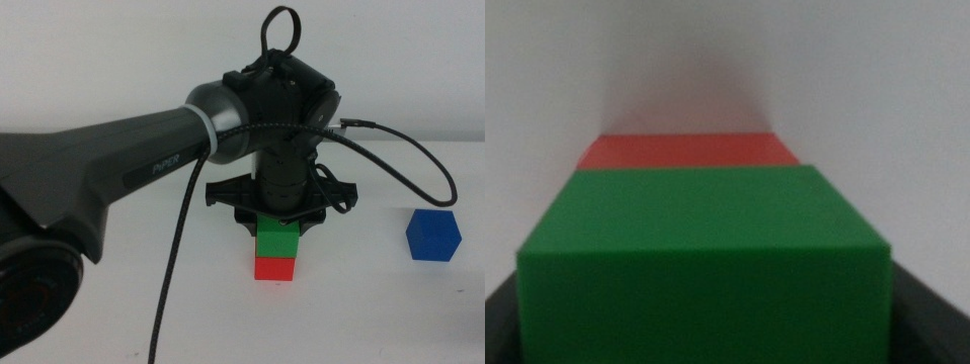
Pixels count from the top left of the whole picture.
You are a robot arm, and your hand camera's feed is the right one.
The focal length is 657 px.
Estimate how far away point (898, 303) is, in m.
0.092
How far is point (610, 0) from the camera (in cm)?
17.2
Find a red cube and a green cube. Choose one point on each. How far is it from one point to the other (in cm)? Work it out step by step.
Red cube: pixel (690, 153), depth ~ 16.3 cm
Green cube: pixel (705, 295), depth ~ 9.0 cm
Difference across the image ~ 1.8 cm
Depth difference = 16.3 - 9.0 = 7.3 cm
Total distance = sqrt(difference across the image**2 + depth difference**2) = sqrt(1.8**2 + 7.3**2) = 7.5 cm
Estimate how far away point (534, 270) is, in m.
0.091
